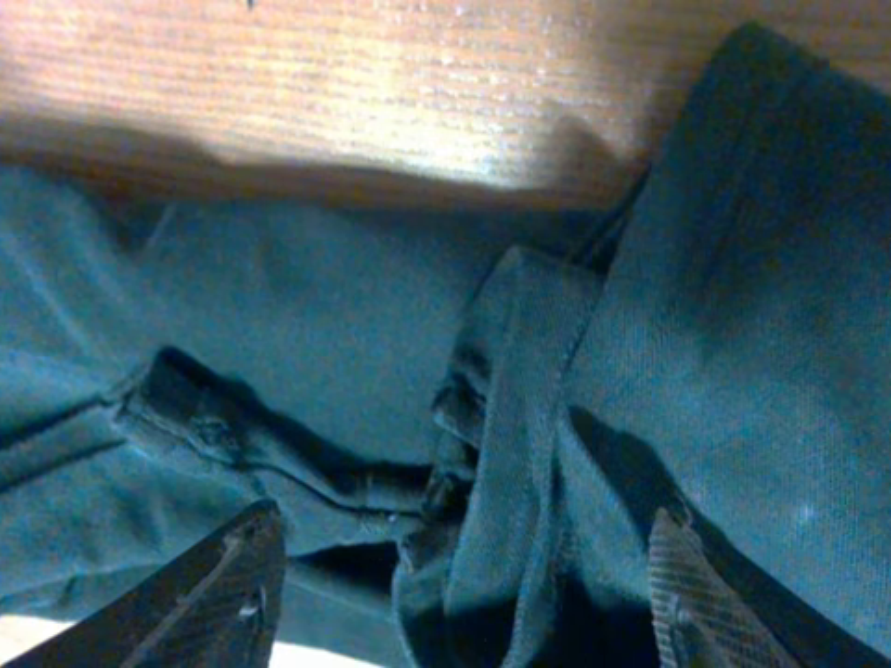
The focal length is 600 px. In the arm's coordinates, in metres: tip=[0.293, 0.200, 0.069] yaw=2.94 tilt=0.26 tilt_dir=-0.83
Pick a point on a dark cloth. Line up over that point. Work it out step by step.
Dark cloth: pixel (470, 381)
Where the gripper would land: (504, 448)
Gap right in the picture ≈ -0.009 m
Gap up in the picture ≈ 0.011 m
Picture right, in the arm's axes = (cos(yaw), sin(yaw)) = (cos(2.94), sin(2.94)) = (-0.980, 0.200)
Picture up, in the arm's axes = (-sin(yaw), cos(yaw)) = (-0.200, -0.980)
Move = gap right × picture right + gap up × picture up = -0.009 × (-0.980, 0.200) + 0.011 × (-0.200, -0.980) = (0.007, -0.013) m
Goal = tip + move = (0.293, 0.200) + (0.007, -0.013) = (0.300, 0.187) m
Distance to move = √(0.007² + (-0.013)²) = 0.015 m
Lined up to begin with (within 0.02 m)? 0.015 < 0.02, so yes
